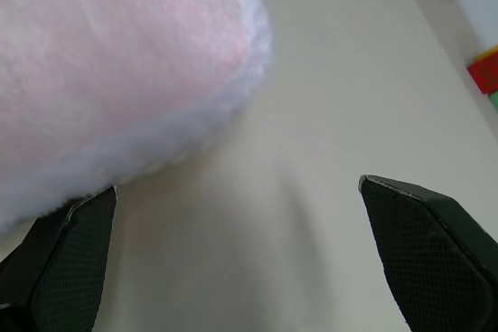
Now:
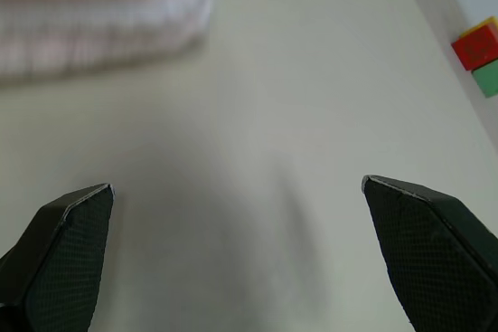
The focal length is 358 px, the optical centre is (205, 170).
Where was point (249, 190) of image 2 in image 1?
[272, 231]
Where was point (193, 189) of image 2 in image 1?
[216, 233]
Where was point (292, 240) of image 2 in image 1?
[316, 283]
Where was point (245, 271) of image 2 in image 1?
[269, 320]
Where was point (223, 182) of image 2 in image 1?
[245, 224]
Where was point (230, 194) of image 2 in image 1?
[252, 236]
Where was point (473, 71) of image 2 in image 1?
[489, 95]
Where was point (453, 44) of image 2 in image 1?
[468, 68]
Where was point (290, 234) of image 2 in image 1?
[314, 277]
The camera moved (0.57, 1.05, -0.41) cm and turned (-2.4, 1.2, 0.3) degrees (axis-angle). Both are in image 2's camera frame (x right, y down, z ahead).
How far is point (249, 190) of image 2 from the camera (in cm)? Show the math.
In image 1: (272, 231)
Lens distortion: small
Without the rotation = (272, 231) rotated by (2.4, -1.2, -0.3) degrees = (264, 215)
Parallax in y = 215 - 190 = 25 px
Pixels from centre = 215 - 170 = 45 px
Depth = (focal length · move down - pixels from centre · move ahead) / parallax = (358 · 1.05 - 45 · (-0.41)) / 25 = (375.9 - (-18.45)) / 25 = 394.35 / 25 = 15.8 cm
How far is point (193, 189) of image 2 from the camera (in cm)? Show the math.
In image 1: (216, 233)
Lens distortion: small
Without the rotation = (216, 233) rotated by (2.4, -1.2, -0.3) degrees = (209, 218)
Parallax in y = 218 - 189 = 29 px
Pixels from centre = 218 - 170 = 48 px
Depth = (focal length · move down - pixels from centre · move ahead) / parallax = (358 · 1.05 - 48 · (-0.41)) / 29 = (375.9 - (-19.68)) / 29 = 395.58 / 29 = 13.6 cm
